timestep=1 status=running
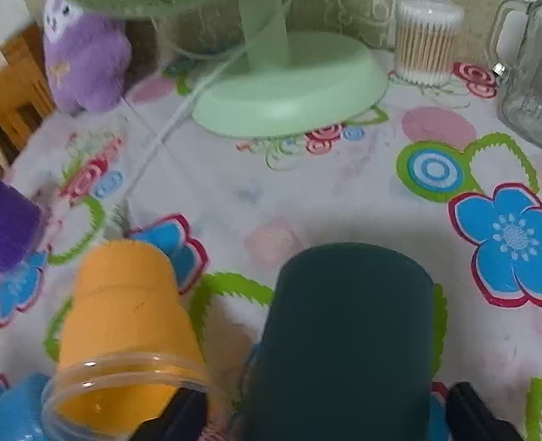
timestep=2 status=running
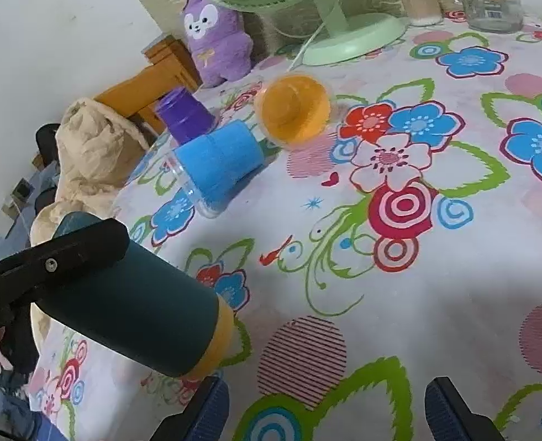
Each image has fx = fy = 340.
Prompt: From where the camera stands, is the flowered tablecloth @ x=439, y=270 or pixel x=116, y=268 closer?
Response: pixel x=116, y=268

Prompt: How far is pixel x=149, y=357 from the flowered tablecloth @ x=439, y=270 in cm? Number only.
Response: 16.4

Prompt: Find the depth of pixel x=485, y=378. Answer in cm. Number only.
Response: 12.6

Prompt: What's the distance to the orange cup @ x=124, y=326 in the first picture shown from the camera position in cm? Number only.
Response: 10.7

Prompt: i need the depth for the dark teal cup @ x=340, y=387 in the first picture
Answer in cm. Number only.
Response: 8.4

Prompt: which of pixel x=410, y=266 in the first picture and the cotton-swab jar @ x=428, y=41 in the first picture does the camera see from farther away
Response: cotton-swab jar @ x=428, y=41 in the first picture

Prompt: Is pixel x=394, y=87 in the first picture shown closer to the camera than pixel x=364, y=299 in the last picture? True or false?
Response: false

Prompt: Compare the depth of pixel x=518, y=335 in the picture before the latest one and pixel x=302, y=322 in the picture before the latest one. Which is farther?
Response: pixel x=518, y=335 in the picture before the latest one

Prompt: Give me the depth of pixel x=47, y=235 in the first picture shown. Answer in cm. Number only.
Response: 24.4

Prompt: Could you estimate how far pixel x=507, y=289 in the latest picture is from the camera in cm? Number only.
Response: 14.8

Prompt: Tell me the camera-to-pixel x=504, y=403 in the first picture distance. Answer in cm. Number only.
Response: 10.9

